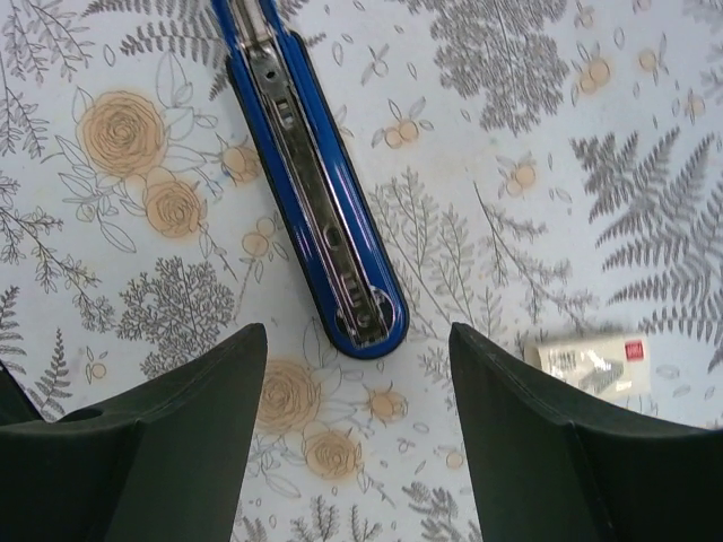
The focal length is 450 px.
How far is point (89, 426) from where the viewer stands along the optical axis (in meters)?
0.064

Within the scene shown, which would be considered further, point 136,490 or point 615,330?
point 615,330

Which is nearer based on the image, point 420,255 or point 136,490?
point 136,490

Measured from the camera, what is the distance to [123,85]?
204mm

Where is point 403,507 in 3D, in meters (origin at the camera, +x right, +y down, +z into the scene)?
(0.022, 0.123, 0.234)

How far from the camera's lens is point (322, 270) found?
19.6 cm

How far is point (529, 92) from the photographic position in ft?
0.690

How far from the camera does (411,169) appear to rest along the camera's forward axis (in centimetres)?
21.3

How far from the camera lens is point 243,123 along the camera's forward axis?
0.208 metres

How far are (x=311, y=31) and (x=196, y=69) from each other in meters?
0.056

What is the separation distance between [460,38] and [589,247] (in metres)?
0.119

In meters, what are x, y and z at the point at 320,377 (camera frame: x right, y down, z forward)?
(-0.021, 0.051, 0.224)

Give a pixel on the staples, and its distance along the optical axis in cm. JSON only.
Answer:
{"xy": [590, 364], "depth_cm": 20.7}

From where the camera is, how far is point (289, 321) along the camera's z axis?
22.0cm

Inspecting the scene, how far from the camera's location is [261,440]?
0.227m

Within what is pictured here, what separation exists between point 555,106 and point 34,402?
0.296 metres

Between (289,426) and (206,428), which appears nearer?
(206,428)

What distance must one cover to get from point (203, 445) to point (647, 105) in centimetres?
24.1
